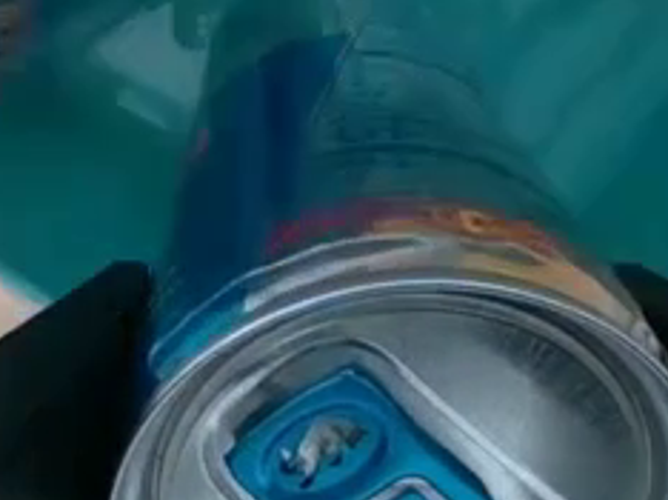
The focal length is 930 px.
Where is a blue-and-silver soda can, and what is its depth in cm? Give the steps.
Pixel: (418, 478)
Endpoints: (155, 312), (635, 312)
Size in pixels = 635 - 155 = 480 px
Physical size ≈ 4.1 cm
Distance = focal length · physical size / size in pixels = 930 · 4.1 / 480 = 7.9 cm
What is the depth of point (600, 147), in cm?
23.8
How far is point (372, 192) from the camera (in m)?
0.084
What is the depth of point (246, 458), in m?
0.075
